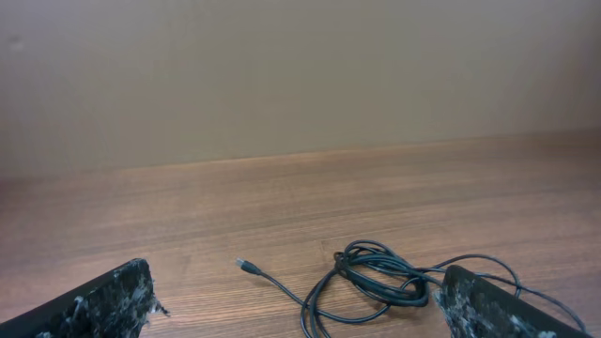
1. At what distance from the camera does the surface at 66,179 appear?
The camera is 56.8 cm from the surface at 66,179.
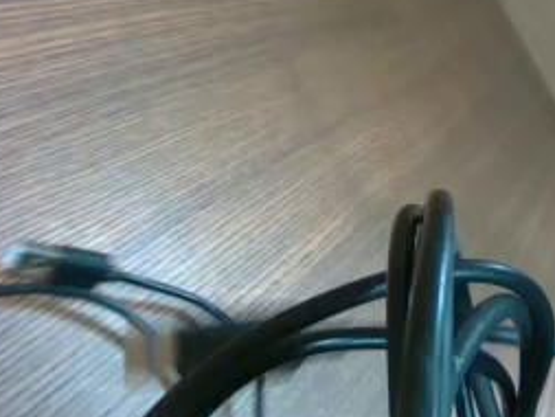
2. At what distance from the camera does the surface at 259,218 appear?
The camera is 33.7 cm from the surface at 259,218.
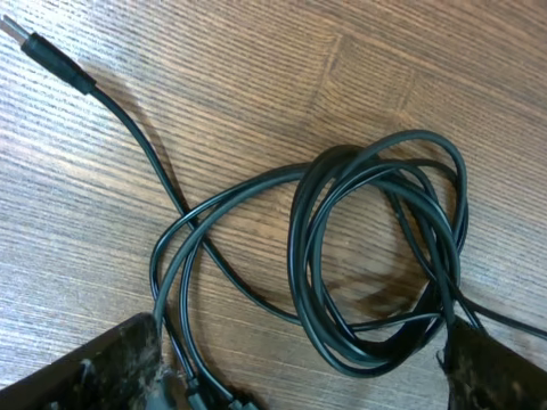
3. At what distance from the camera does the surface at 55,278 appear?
The camera is 15.9 cm from the surface at 55,278.
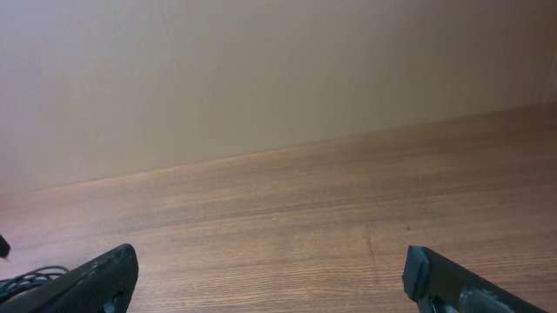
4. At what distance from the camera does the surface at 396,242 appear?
The camera is 32.4 cm from the surface at 396,242.
